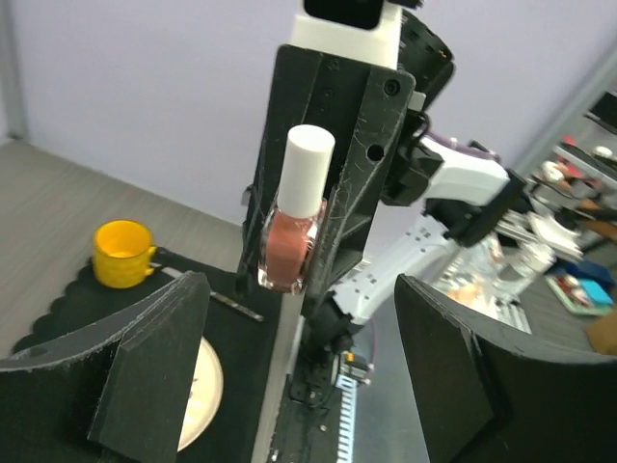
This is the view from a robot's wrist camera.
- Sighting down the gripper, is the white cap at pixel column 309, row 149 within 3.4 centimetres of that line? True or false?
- false
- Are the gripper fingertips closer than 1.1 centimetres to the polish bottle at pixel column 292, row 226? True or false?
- false
